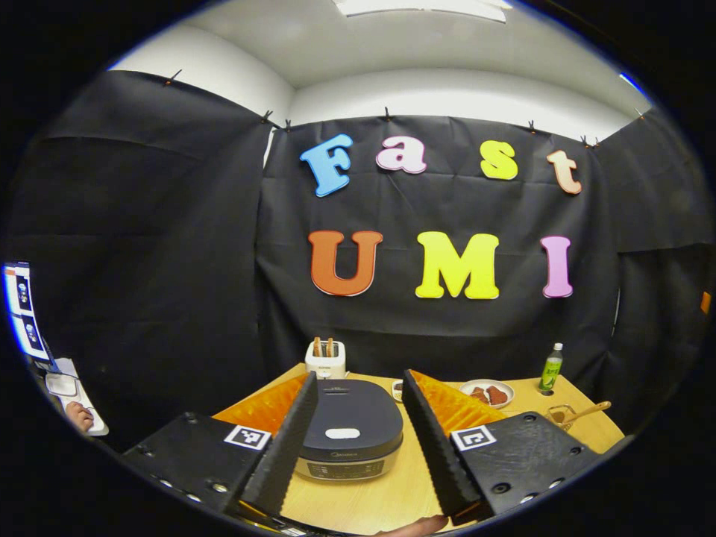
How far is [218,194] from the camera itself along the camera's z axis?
830 millimetres

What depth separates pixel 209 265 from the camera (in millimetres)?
824

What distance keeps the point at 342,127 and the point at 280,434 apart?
1288 millimetres

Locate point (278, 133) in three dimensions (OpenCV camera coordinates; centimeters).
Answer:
(-44.9, -84.7, 106.5)

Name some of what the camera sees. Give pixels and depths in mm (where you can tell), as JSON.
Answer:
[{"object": "wooden worktop", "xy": [371, 500]}, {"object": "closed dark-lidded rice cooker", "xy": [350, 436], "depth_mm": 302}]

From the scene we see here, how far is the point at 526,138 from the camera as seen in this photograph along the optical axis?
785 millimetres

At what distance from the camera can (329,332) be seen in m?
0.943

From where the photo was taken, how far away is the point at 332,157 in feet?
3.304

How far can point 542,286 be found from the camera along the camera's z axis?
74.3 cm

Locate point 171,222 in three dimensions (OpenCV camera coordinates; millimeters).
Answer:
(-698, -194, 668)

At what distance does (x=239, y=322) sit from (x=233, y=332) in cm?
5.7

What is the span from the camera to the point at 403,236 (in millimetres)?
913

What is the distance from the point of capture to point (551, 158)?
2.407ft

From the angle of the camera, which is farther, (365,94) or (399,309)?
(365,94)

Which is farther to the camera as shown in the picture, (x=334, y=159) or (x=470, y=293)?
(x=334, y=159)

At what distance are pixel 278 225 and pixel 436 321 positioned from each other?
0.808 metres

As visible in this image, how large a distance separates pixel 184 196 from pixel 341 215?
2.183ft
